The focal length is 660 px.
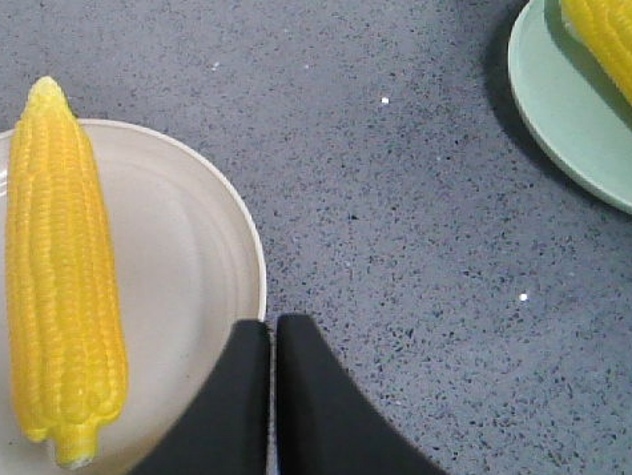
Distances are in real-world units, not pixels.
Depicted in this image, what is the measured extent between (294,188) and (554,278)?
0.480ft

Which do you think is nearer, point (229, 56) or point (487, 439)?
point (487, 439)

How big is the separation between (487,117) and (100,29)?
25.3cm

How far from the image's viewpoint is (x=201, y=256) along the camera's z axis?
33.6 cm

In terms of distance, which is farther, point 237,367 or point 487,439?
point 487,439

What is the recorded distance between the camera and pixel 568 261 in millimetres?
365

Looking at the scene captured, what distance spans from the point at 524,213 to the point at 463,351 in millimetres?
91

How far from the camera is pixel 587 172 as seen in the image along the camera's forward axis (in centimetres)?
37.8

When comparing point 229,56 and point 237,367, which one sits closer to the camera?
point 237,367

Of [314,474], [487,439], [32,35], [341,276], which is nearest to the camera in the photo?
[314,474]

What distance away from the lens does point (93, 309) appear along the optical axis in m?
0.281

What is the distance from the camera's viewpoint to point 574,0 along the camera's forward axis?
39.9 cm

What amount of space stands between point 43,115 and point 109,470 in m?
0.172

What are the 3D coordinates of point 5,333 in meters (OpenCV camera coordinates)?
(-0.150, 0.047, 0.312)

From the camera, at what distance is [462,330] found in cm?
34.2

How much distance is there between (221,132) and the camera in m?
0.385

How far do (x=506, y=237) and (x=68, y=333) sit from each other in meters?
0.232

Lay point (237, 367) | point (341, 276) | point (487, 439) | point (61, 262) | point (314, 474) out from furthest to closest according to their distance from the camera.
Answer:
1. point (341, 276)
2. point (487, 439)
3. point (61, 262)
4. point (237, 367)
5. point (314, 474)

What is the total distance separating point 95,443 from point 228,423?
0.221m

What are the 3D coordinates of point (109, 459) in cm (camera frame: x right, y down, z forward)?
(-9.0, 9.6, 28.5)

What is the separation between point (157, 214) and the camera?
0.345m

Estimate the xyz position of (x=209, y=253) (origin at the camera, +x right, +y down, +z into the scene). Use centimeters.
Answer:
(-5.5, 0.9, 33.5)

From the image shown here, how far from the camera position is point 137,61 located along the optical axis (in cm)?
40.4
